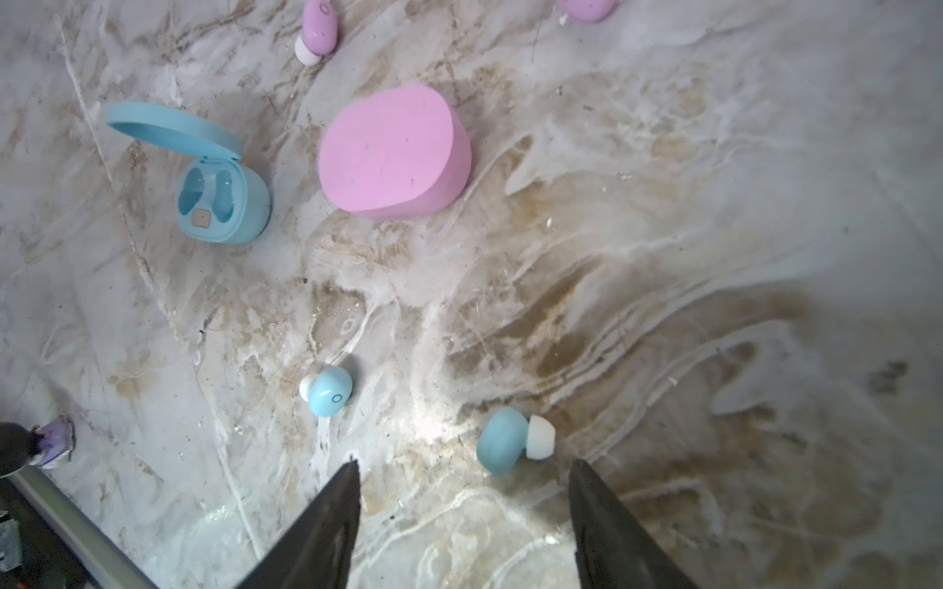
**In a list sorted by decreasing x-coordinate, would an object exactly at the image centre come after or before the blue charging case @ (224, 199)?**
Before

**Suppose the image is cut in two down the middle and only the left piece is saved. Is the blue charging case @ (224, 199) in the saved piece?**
Yes

